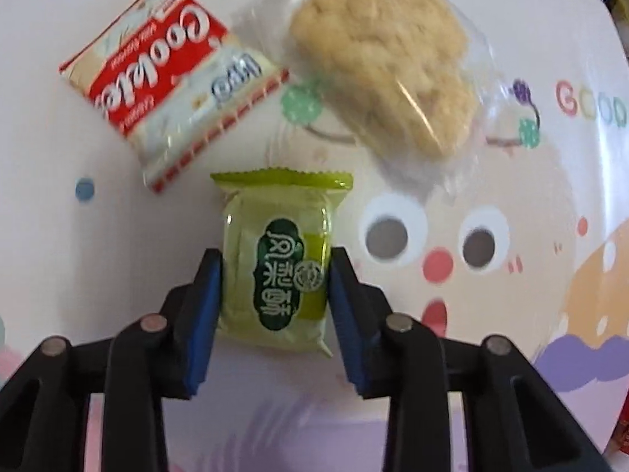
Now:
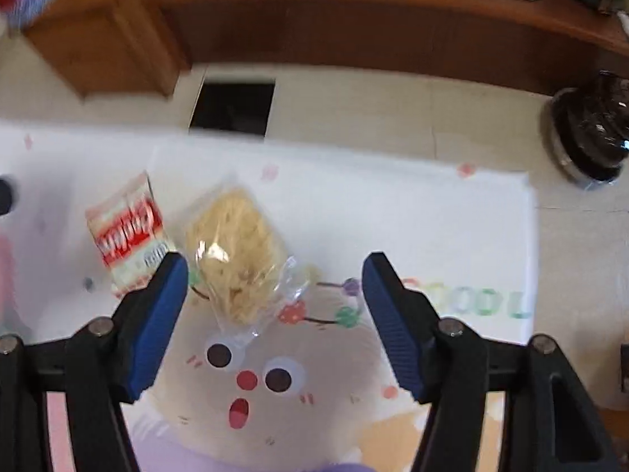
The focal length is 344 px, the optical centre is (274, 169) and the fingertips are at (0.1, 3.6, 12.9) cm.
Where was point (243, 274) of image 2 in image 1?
[430, 67]
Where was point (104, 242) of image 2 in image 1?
[110, 91]
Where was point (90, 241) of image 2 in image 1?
[77, 108]
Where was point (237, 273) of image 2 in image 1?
[421, 66]
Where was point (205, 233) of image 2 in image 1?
[341, 8]
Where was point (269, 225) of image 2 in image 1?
out of view
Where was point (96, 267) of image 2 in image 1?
[97, 153]
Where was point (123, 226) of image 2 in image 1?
[147, 49]
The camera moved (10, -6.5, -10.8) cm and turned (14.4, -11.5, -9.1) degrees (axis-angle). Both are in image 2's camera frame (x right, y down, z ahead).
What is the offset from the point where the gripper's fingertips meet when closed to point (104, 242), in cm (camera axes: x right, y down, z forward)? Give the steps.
Match in image 1: (110, 91)
Lens distortion: too large to triangulate
Depth by eye: about 25.5 cm
Right of the camera: about -14.1 cm
Down from the camera: about 6.0 cm
From the fingertips = (right, down, depth) - fingertips = (-14.1, 6.0, 25.5) - (0.1, 3.6, 12.9) = (-14.2, 2.4, 12.6) cm
Between the fingers? no
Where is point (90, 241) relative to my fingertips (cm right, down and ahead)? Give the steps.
Match in image 1: (77, 108)
Lens distortion: too large to triangulate
Depth by eye: about 26.5 cm
Right of the camera: about -16.1 cm
Down from the camera: about 6.3 cm
From the fingertips = (right, down, depth) - fingertips = (-16.1, 6.3, 26.5) - (0.1, 3.6, 12.9) = (-16.2, 2.7, 13.6) cm
Between the fingers? no
